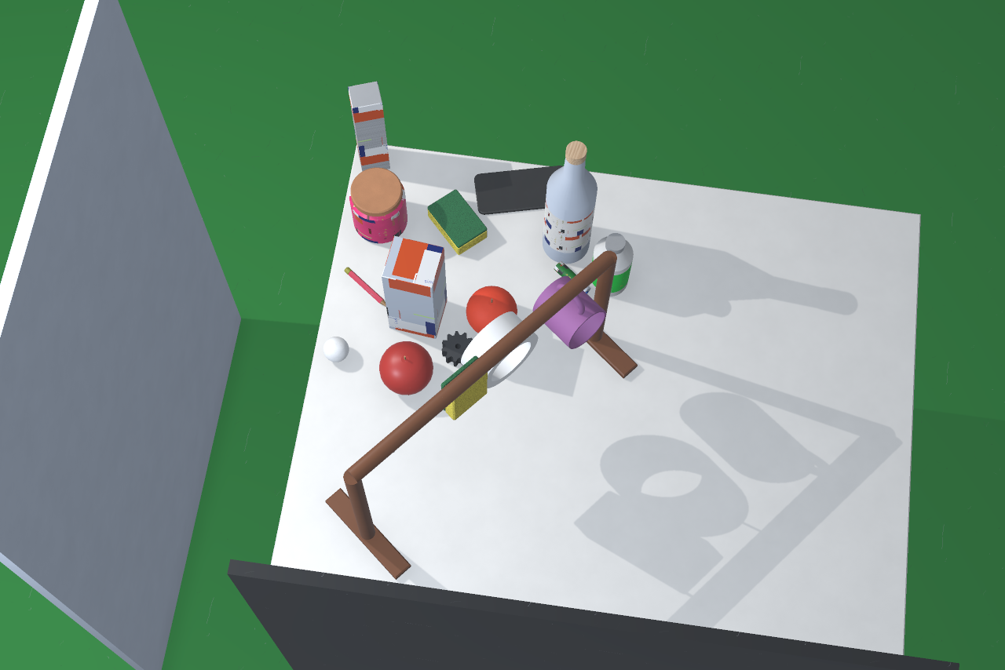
(1) What's the depth to the phone near (513,190)? I need it in m. No need to be exact.
Solution: 2.4 m
(2) Distance, the point at (88,489) to the box near (369,125)? I need it in m. No need to be exact.
Solution: 0.7 m
(3) What's the z-distance of the bottle near (569,208) from the camera? I need it in m. No need to be exact.
Solution: 2.2 m
